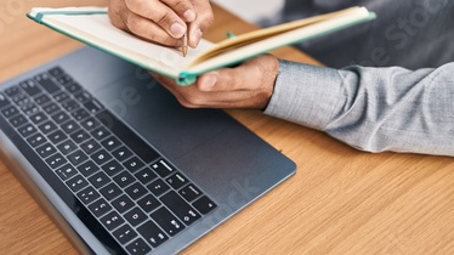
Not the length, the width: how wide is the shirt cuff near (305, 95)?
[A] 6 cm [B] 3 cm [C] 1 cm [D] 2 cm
[A]
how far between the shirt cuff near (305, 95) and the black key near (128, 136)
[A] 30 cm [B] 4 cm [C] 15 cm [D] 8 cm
[C]
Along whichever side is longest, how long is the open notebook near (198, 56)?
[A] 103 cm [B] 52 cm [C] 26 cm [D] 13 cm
[C]
